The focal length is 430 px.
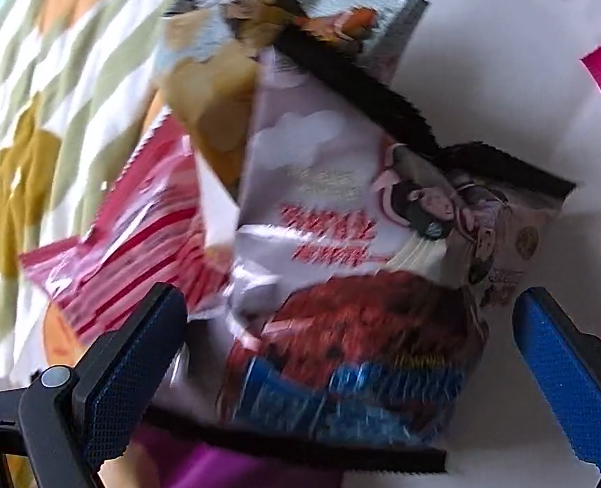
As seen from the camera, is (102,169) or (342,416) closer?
(342,416)

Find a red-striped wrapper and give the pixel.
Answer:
[144,255]

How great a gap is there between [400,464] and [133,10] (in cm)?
68.2

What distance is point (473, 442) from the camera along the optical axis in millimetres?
149

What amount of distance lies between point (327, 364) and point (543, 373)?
0.06m

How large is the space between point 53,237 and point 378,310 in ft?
1.89

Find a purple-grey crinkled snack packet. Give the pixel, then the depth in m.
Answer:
(352,248), 0.105 m

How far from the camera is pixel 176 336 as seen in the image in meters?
0.11

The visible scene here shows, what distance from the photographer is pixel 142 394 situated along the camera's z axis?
0.10 m

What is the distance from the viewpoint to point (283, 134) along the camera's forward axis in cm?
10.5

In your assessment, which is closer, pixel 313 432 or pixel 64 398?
pixel 64 398

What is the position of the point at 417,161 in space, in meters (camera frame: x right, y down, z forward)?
(0.031, -0.021, 0.106)

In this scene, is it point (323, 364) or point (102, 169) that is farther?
point (102, 169)

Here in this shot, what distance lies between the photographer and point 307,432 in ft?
0.36

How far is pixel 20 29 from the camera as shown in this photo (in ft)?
2.28

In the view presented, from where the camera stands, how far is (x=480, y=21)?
16.7 cm

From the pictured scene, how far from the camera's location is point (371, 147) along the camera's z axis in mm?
103

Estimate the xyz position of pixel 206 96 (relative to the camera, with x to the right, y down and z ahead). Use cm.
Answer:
(-2.8, -4.1, 11.5)

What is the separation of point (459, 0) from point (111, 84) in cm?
52.3
